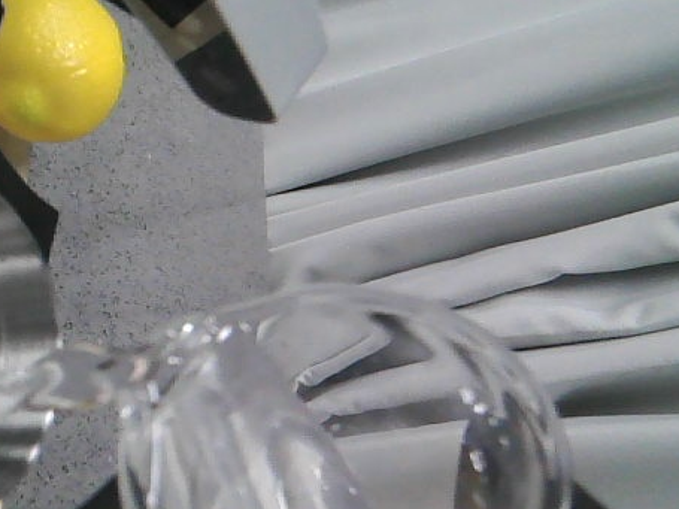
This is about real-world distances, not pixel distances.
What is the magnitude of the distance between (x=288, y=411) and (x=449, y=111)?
592 millimetres

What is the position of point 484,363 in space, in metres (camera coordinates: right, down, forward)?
(0.022, 0.016, 0.109)

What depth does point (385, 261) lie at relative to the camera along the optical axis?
63.7 centimetres

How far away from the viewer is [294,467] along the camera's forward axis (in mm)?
85

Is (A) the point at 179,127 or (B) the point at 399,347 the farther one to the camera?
(A) the point at 179,127

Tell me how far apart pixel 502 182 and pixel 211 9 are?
0.517 metres

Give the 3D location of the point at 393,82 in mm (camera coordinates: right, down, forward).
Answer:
(50, -158, 678)

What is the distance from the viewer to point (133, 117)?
48.9 cm

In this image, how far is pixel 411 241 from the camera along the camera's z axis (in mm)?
624

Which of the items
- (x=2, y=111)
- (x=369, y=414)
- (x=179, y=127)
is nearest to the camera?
(x=369, y=414)

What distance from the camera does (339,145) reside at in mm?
679

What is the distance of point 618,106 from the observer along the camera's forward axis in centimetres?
63.4

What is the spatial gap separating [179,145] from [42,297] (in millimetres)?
443

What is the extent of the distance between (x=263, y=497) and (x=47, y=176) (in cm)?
35.4

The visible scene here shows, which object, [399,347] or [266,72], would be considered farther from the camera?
[266,72]

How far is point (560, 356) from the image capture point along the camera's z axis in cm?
54.7

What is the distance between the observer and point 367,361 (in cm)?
10.4

